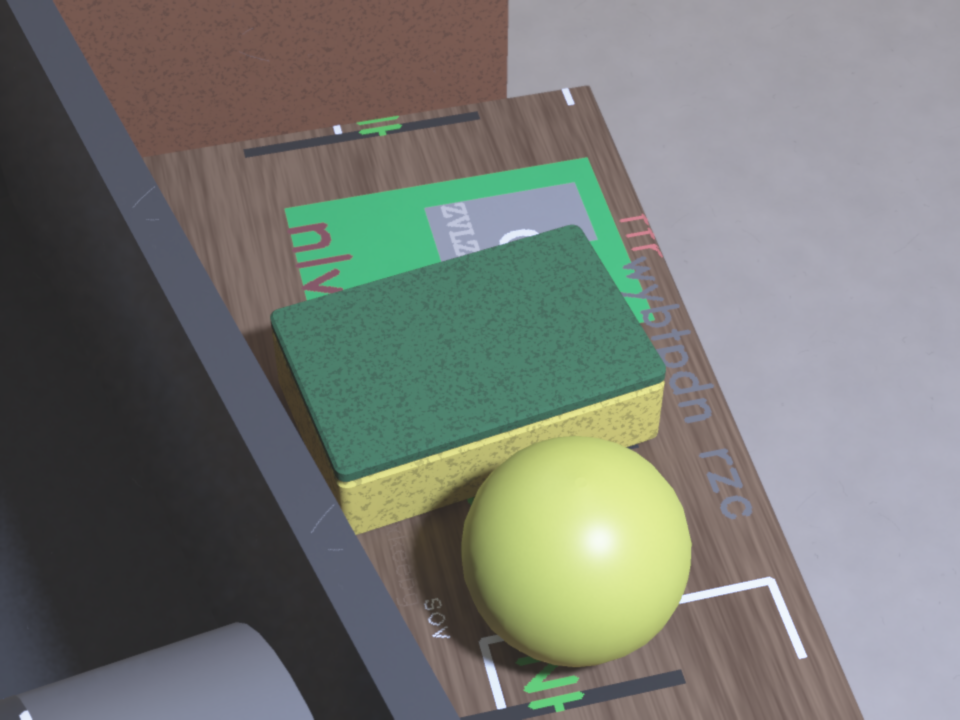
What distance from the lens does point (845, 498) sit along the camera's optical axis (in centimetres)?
157.9

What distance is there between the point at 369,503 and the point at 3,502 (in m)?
0.119

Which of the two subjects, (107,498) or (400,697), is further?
(107,498)

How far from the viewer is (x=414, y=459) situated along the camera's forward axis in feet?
1.730

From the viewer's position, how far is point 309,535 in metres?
0.342

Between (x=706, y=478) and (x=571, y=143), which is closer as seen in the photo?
(x=706, y=478)

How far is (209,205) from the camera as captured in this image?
643 millimetres

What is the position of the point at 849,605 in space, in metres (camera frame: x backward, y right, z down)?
(-1.505, 0.322, 0.214)

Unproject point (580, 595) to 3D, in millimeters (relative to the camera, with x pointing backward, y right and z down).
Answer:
(-471, 27, 64)

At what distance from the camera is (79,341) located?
0.596m

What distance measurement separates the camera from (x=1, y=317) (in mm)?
603

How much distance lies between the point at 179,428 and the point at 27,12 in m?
0.115

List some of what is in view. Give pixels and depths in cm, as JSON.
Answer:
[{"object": "ball", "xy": [576, 551], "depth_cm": 47.1}]

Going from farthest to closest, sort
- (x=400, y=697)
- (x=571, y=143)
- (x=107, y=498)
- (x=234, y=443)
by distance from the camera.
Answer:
(x=571, y=143), (x=107, y=498), (x=234, y=443), (x=400, y=697)

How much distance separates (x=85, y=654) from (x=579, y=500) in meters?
0.158

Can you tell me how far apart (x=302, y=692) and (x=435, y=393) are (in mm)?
148

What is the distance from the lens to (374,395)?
53.8 cm

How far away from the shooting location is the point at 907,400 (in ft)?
5.423
